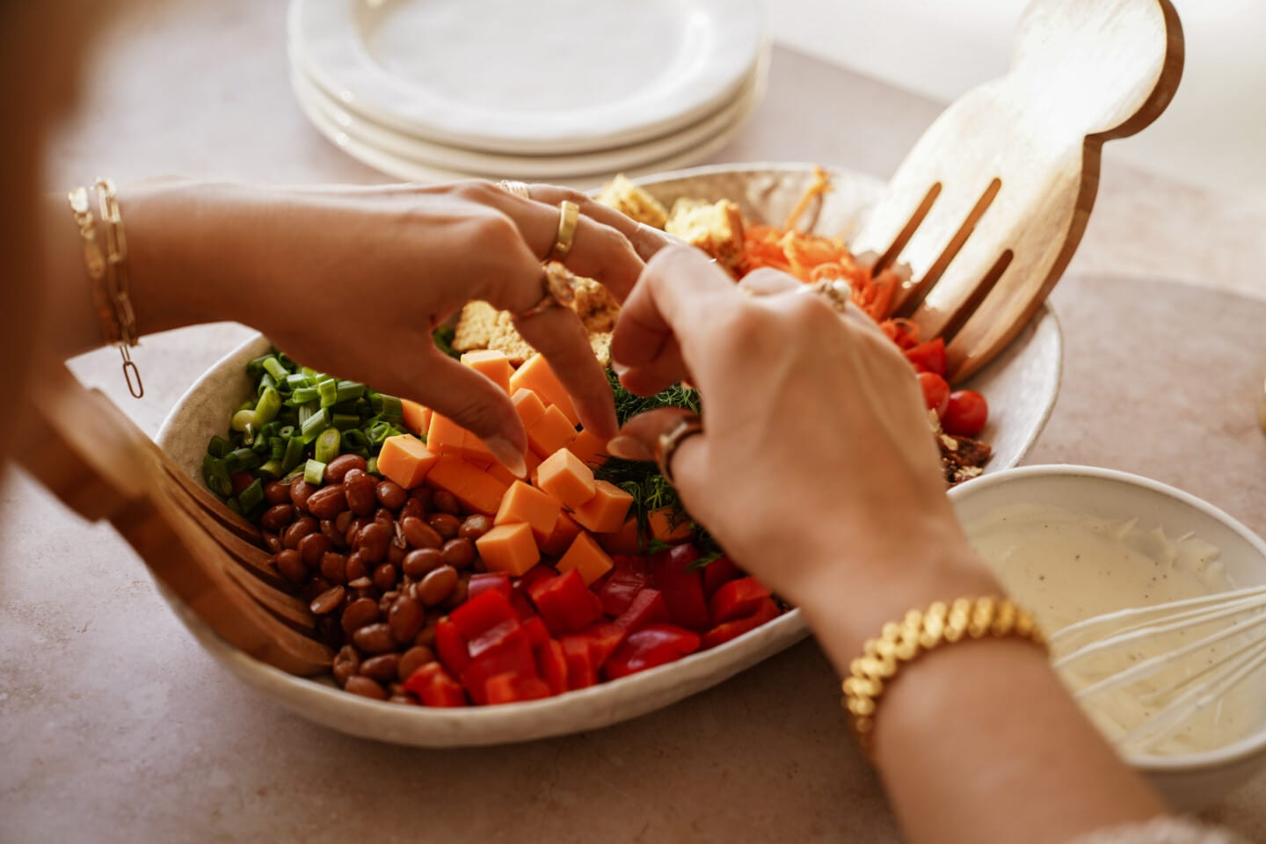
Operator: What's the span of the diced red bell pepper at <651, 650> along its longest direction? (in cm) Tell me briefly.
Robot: Around 3.5 centimetres long.
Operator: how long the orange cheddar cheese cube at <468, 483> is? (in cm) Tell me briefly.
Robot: 3.0 centimetres or so.
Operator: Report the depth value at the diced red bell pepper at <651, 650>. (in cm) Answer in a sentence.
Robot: The diced red bell pepper at <651, 650> sits about 44.1 centimetres away.
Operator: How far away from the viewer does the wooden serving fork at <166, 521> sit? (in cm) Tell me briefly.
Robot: Depth: 38.5 centimetres.
